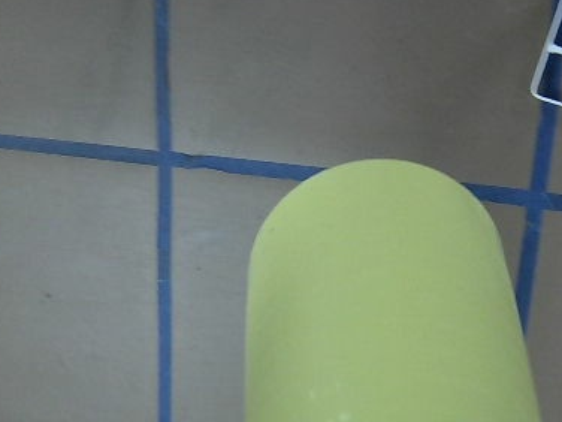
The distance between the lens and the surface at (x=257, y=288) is 16.7 centimetres.
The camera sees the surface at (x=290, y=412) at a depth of 12.7 centimetres.
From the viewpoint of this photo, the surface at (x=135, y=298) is 50.1 centimetres away.
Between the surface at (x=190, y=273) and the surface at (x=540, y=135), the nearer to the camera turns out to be the surface at (x=540, y=135).
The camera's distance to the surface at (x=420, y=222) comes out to 15.3 centimetres.
